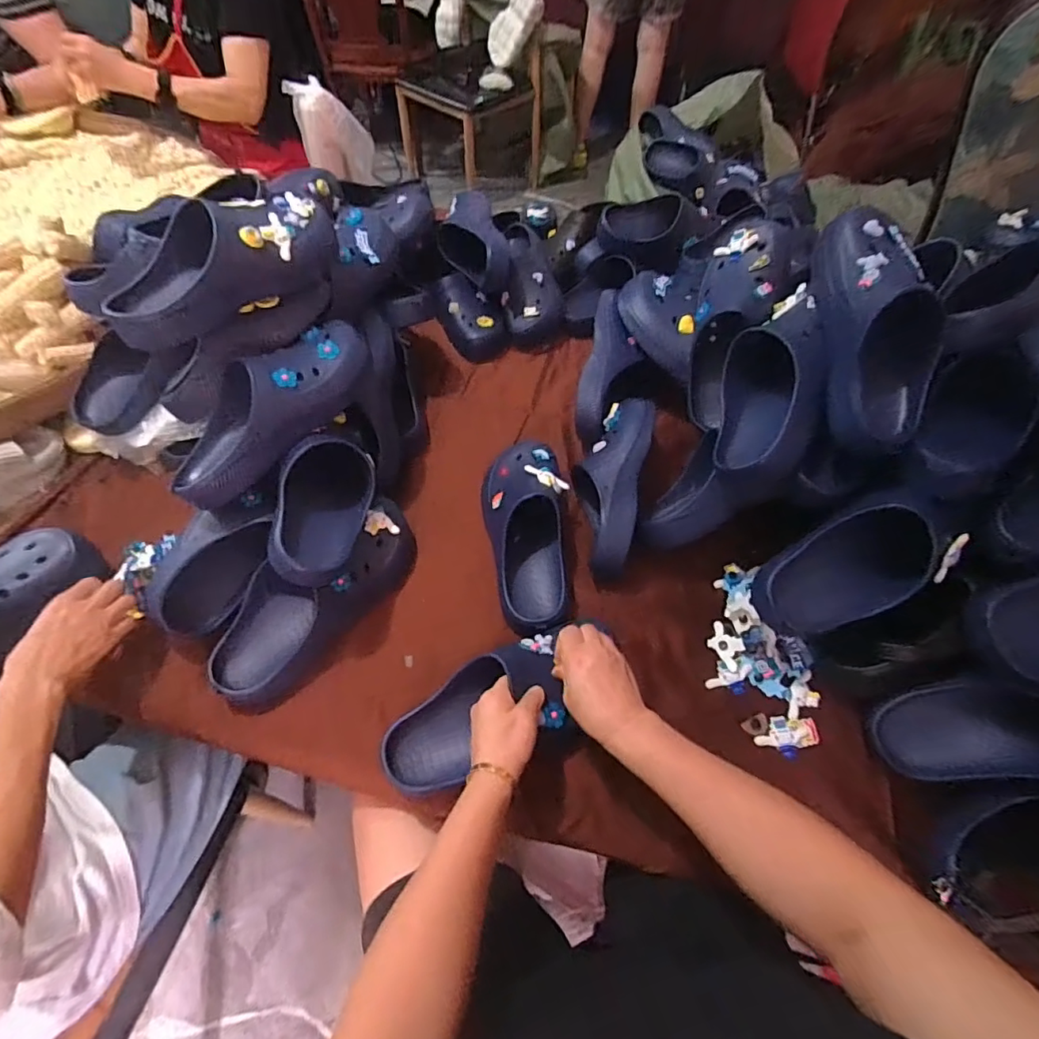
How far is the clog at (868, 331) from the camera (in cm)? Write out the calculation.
Endpoints: (858, 207), (893, 453)
Actual span ~ 26.4 cm
Span in the image = sqrt((893 - 858)**2 + (453 - 207)**2) = 248 px
Focal length ~ 530 px
Depth = focal length * actual span / span in the image = 530 * 26.4 / 248 = 56.4 cm
